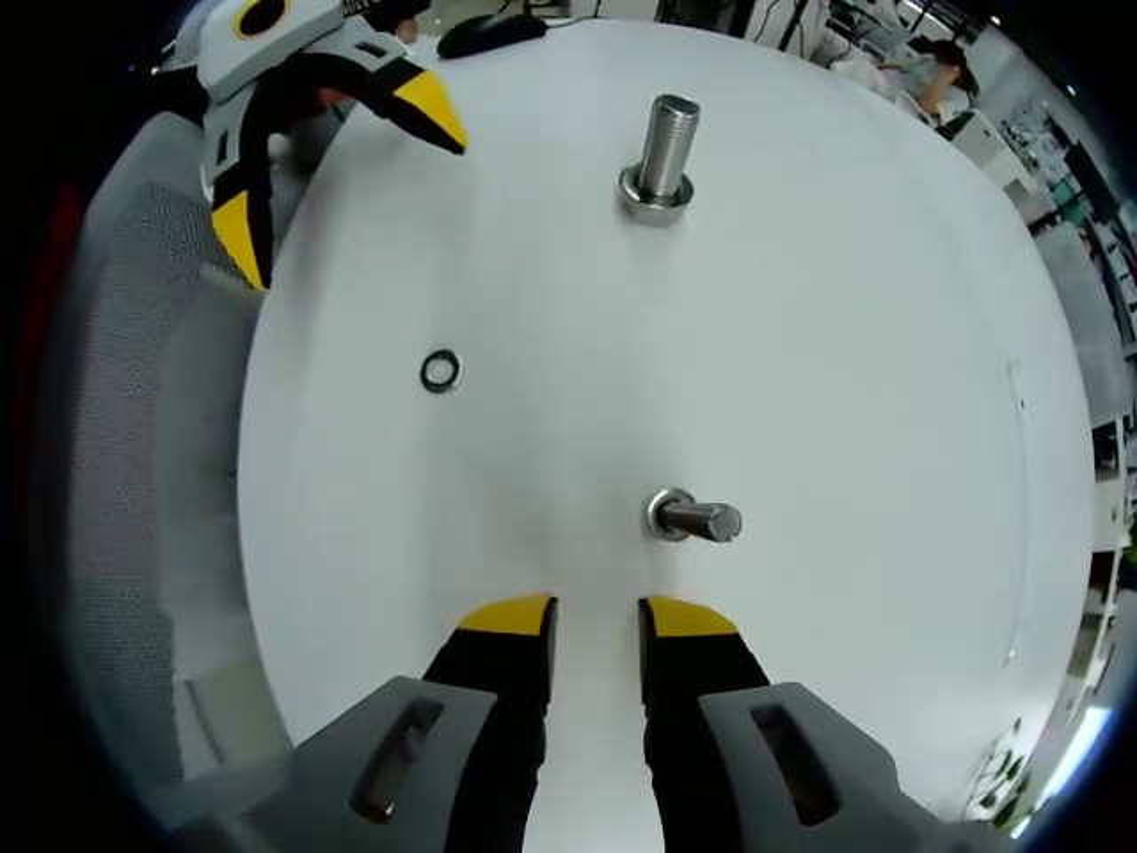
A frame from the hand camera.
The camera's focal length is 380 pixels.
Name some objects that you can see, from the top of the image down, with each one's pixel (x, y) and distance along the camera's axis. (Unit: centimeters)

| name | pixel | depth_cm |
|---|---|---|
| silver metal bolt | [654, 191] | 14.3 |
| silver metal bolt | [672, 516] | 12.0 |

